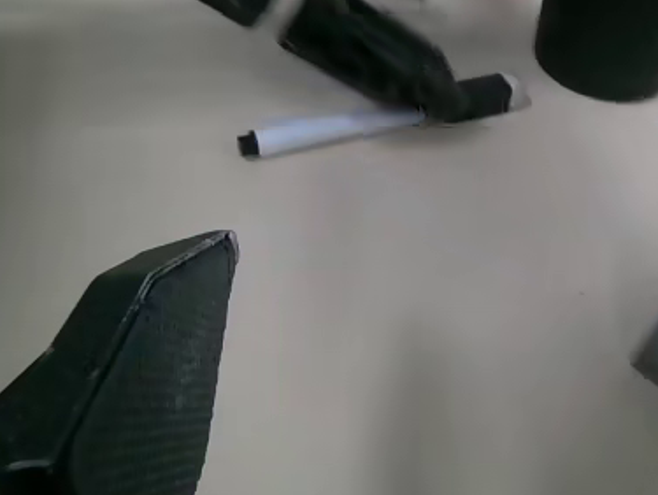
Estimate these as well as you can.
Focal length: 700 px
**Question:** How far away does the surface at (128, 281) sit from the point where this was shot (inches)? Format: JSON
**Answer:** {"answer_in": 3.0}

**Question:** Tell me if the surface at (209, 334) is beyond 4.8 inches from the camera. Format: JSON
**Answer:** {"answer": false}

**Question:** Which of the surface at (383, 174) and the surface at (657, 350) is at the front, depth-wise? Format: JSON
**Answer:** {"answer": "surface at (657, 350)"}

**Question:** Can you tell how much farther the camera is from the surface at (483, 9) than from the surface at (209, 176) (inches)? Format: JSON
**Answer:** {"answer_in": 3.4}

**Question:** What's the distance from my viewpoint to the surface at (523, 439) (inches)? Format: JSON
**Answer:** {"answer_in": 6.7}

